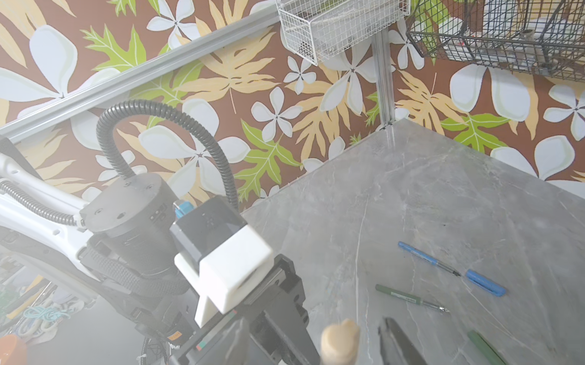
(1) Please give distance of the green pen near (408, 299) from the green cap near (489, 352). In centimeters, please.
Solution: 12.5 cm
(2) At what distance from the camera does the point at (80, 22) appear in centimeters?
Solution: 50.6 cm
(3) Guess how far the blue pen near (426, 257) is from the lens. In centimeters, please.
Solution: 47.6 cm
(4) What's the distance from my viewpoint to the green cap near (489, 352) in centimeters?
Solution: 34.4 cm
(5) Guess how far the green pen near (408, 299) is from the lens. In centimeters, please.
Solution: 43.7 cm
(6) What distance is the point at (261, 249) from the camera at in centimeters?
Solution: 13.2 cm
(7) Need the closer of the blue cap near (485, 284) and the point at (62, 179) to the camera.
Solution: the blue cap near (485, 284)
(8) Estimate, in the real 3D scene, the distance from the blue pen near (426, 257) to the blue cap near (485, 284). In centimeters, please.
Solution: 9.8 cm
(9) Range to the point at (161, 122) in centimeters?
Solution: 63.5 cm
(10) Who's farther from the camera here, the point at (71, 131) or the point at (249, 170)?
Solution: the point at (249, 170)
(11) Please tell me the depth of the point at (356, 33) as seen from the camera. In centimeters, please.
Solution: 55.9 cm
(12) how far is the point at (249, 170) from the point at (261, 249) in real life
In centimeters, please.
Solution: 66.9 cm
